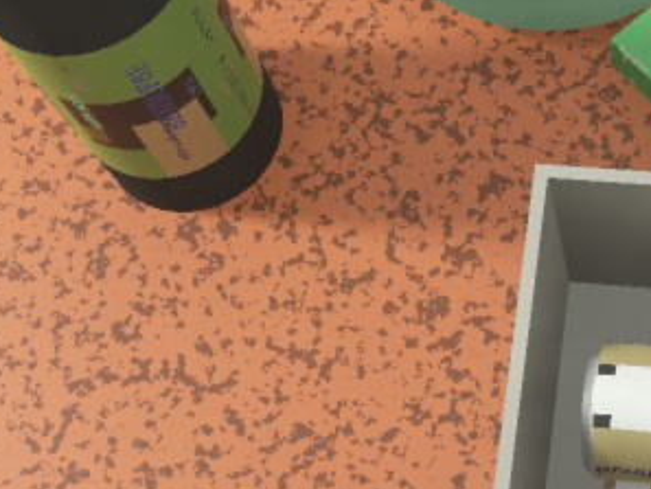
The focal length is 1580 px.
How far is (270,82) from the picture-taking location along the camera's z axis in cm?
76.4

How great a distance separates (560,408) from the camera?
0.690 meters

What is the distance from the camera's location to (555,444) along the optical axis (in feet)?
2.246

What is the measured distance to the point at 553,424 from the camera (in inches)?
27.09

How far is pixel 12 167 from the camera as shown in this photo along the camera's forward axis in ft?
2.616

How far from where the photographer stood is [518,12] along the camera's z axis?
2.475ft

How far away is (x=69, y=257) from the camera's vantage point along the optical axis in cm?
77.3

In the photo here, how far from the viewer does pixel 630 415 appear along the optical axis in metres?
0.577
